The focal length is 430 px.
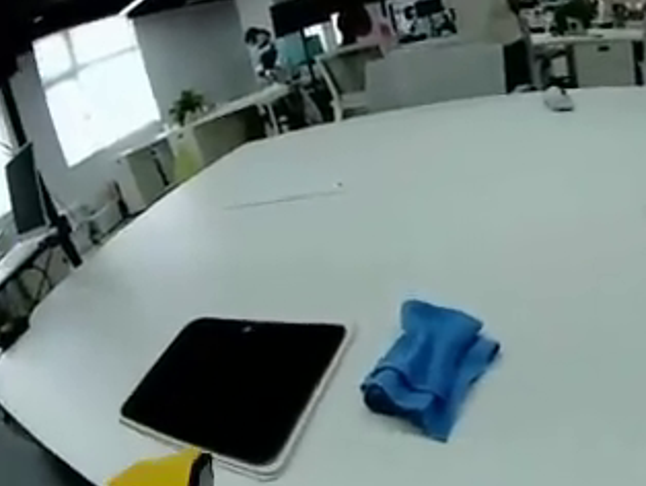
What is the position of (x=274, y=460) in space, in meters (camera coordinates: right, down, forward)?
(-0.041, 0.149, 0.277)

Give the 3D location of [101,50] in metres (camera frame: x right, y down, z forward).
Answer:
(-3.020, -2.432, 4.709)

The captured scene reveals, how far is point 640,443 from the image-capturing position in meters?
0.18

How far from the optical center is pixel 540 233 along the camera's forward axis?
41.1cm

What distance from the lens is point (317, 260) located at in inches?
20.47

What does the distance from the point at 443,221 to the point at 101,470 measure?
1.525 ft

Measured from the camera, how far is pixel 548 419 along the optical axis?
0.23 m

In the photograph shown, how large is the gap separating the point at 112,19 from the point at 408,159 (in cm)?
577.6

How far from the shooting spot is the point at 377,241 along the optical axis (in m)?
0.51

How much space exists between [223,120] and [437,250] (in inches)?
171.90

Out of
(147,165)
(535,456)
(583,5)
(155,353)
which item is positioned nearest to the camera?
(535,456)

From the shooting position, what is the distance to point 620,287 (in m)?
0.30

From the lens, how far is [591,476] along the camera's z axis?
7.05 inches

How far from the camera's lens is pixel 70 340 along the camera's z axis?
23.45 inches

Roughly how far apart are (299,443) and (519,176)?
1.505 feet

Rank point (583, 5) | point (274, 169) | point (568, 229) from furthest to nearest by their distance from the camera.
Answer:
1. point (583, 5)
2. point (274, 169)
3. point (568, 229)

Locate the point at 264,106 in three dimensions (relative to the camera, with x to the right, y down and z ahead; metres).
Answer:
(-0.664, -1.412, 4.373)

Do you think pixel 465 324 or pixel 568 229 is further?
pixel 568 229

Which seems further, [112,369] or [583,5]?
[583,5]

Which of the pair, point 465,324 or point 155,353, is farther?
point 155,353

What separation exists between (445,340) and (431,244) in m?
0.18

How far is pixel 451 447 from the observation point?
238 mm

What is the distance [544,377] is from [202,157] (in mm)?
4205
